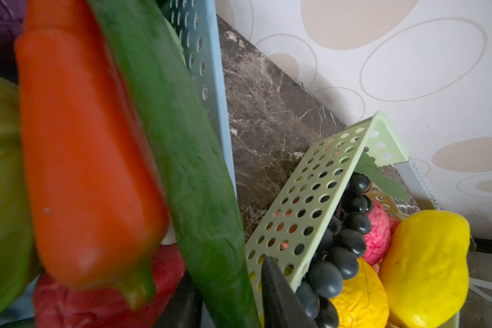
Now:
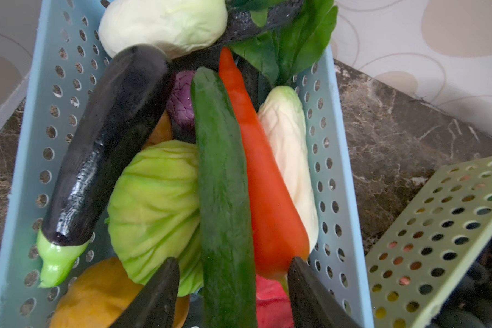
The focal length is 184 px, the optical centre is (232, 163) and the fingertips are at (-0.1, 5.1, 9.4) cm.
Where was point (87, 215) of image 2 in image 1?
out of view
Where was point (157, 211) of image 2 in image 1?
out of view
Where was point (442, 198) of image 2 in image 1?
[313, 166]
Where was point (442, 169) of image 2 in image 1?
[314, 144]
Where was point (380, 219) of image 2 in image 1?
[269, 191]
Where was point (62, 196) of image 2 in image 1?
out of view
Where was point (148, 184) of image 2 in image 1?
out of view
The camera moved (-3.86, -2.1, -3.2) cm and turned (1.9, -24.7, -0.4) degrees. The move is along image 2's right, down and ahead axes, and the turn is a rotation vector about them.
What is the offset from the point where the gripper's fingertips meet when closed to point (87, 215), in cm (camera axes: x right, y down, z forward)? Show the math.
Match in image 1: out of view, so can't triangulate
Depth by eye ~ 11.9 cm
Right of the camera ~ -9.3 cm
Down from the camera ~ 3.1 cm
From the fingertips = (right, down, depth) - fingertips = (-9.3, 3.1, 11.9) - (-0.1, 5.1, 9.4) = (-9.2, -2.0, 2.5) cm
Is that point where the fingertips would close? no
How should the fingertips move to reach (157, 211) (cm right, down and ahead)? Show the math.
Match in image 1: out of view, so can't triangulate
Depth by eye ~ 10.1 cm
Right of the camera ~ -4.1 cm
Down from the camera ~ 2.4 cm
From the fingertips = (right, down, depth) - fingertips = (-4.1, 2.4, 10.1) - (-0.1, 5.1, 9.4) = (-4.0, -2.7, 0.7) cm
Is that point where the fingertips would close? no
